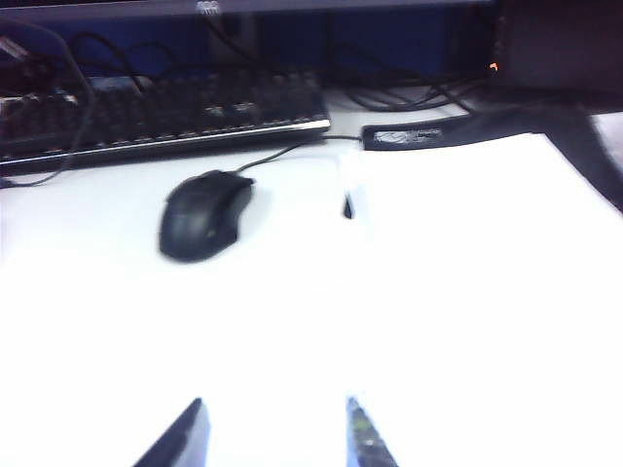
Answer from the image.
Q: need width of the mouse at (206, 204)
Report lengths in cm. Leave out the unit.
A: 6.0
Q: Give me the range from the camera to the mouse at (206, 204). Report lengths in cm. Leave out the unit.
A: 36.0
